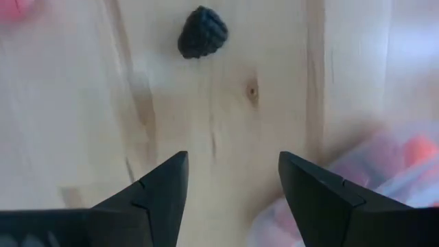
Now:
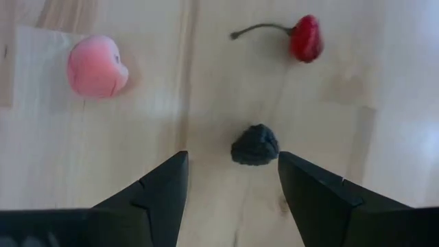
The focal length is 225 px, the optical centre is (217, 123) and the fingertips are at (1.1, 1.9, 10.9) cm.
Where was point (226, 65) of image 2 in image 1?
out of view
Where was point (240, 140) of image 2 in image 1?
[185, 30]
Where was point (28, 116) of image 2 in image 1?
out of view
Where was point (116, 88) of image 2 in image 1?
[21, 3]
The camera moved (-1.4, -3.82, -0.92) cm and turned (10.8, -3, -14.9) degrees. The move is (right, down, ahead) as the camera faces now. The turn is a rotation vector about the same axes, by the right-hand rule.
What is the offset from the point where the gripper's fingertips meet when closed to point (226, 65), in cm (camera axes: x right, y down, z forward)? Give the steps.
In image 1: out of view, so can't triangulate
Depth by eye ≈ 13.3 cm
Right of the camera = (x - centre x) · depth / focal length = (226 - 217) · 13.3 / 225 = 0.5 cm
Down from the camera = (y - centre y) · depth / focal length = (65 - 123) · 13.3 / 225 = -3.4 cm
From the fingertips = (right, down, depth) - fingertips = (0.5, -3.4, 13.3) - (1.1, 1.9, 10.9) = (-0.6, -5.3, 2.4) cm
Is that point where the fingertips would close? no
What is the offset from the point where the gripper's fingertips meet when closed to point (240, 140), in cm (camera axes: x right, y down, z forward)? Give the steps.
In image 1: (185, 30)
Lens distortion: small
With the camera's turn undone = (185, 30) rotated by (-10.8, 3, 14.9) degrees = (216, 73)
Disparity in y = 73 - 140 = -67 px
Pixels from centre = 73 - 123 = -50 px
Depth = (focal length · move down - pixels from centre · move ahead) / disparity = (225 · (-3.82) - (-50) · (-0.92)) / (-67) = (-859.5 - 46) / (-67) = -905.5 / (-67) = 13.5 cm
Right of the camera = (x - centre x) · depth / focal length = (240 - 217) · 13.5 / 225 = 1.4 cm
Down from the camera = (y - centre y) · depth / focal length = (140 - 123) · 13.5 / 225 = 1.0 cm
From the fingertips = (right, down, depth) - fingertips = (1.4, 1.0, 13.5) - (1.1, 1.9, 10.9) = (0.3, -0.9, 2.6) cm
Is that point where the fingertips would close? no
